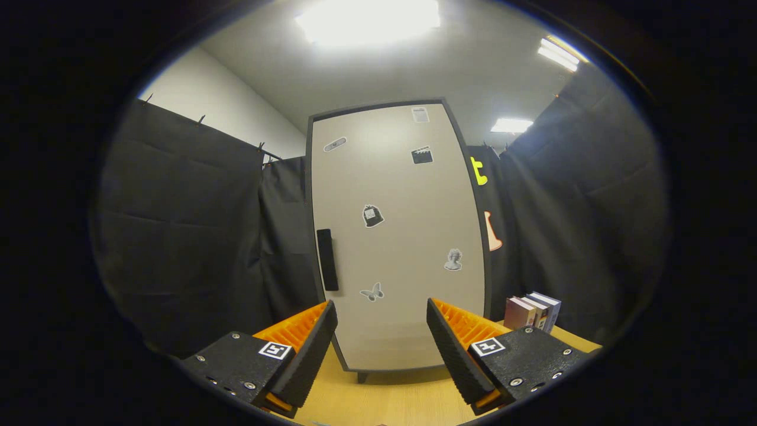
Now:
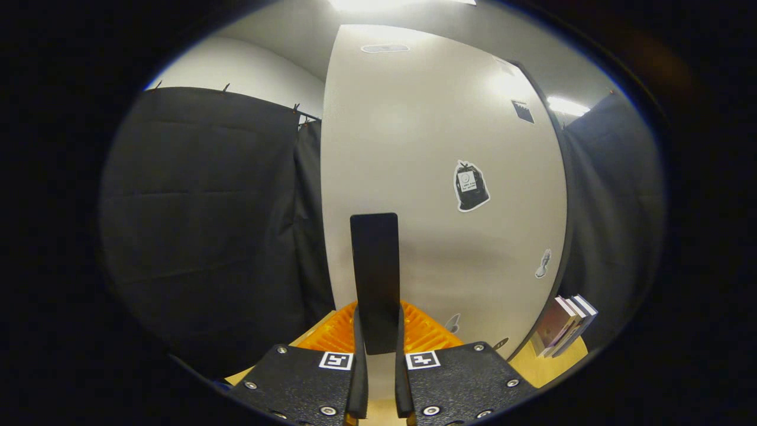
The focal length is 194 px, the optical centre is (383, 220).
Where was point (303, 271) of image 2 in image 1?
[271, 299]
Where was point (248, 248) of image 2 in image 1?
[224, 277]
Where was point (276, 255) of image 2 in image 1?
[247, 285]
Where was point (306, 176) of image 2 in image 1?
[269, 215]
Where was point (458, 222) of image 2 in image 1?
[362, 234]
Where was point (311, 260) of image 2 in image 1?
[278, 289]
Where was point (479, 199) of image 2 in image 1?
[377, 221]
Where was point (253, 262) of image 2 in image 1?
[229, 289]
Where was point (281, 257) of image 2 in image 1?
[251, 286]
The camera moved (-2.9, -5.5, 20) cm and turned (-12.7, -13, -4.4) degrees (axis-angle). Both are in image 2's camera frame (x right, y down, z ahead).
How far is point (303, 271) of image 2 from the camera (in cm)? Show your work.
Same point in image 1: (271, 299)
Lens distortion: too large to triangulate
Estimated depth ≈ 102.0 cm
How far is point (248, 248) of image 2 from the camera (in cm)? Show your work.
Same point in image 1: (224, 277)
Lens distortion: too large to triangulate
Estimated depth ≈ 77.4 cm
